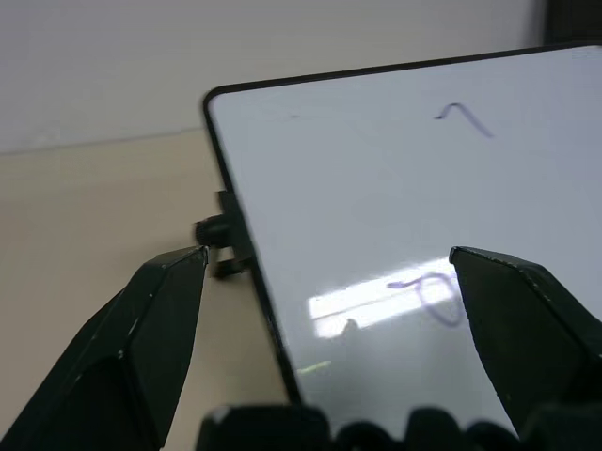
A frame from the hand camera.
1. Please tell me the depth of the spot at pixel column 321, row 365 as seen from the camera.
14.3 cm.
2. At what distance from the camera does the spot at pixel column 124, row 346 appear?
6.0 cm.
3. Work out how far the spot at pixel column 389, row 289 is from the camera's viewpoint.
16.1 cm.
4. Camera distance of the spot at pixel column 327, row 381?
14.2 cm.
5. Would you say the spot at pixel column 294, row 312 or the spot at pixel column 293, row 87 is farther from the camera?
The spot at pixel column 293, row 87.
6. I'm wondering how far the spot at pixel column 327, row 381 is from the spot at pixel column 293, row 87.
14.6 cm.
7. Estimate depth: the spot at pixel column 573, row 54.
24.5 cm.
